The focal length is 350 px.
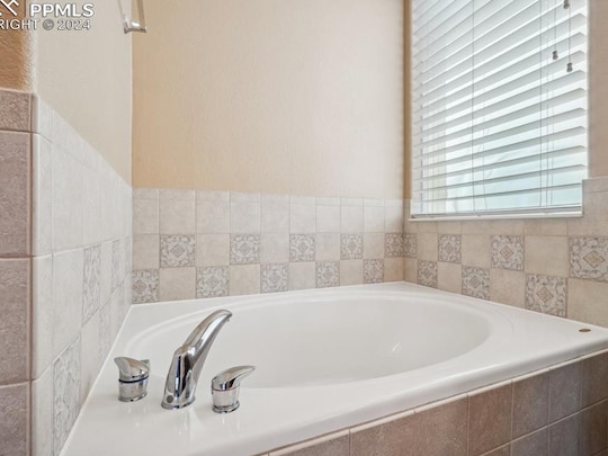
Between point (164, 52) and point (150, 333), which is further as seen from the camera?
point (164, 52)

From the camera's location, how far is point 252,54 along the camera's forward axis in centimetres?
164

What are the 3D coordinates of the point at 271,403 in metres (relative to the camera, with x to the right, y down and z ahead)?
(-0.06, 0.31, 0.62)

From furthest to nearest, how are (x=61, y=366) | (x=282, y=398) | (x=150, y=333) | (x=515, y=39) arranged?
(x=515, y=39) > (x=150, y=333) > (x=282, y=398) > (x=61, y=366)

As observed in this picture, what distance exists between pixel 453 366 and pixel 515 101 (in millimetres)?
1140

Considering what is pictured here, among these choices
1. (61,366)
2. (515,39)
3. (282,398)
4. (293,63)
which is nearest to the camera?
(61,366)

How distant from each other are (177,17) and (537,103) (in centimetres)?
150

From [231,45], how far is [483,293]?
1577 mm

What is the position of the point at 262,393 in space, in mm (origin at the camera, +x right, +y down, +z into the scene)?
(-77, 313, 654)

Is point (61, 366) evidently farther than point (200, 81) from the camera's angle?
No

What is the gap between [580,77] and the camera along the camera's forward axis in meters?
1.16

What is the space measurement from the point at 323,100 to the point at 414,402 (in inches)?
59.2

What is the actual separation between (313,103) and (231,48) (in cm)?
45

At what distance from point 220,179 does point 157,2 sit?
0.77 meters

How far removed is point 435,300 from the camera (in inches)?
60.1

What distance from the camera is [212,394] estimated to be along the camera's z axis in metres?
0.62

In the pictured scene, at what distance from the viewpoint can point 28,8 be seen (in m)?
0.43

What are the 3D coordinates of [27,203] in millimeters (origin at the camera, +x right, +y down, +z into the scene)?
(-329, -29, 422)

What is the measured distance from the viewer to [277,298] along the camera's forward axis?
1.57 metres

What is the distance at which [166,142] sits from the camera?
1493 mm

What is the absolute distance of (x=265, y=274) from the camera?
1648 mm

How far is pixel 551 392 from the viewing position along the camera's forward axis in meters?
0.83
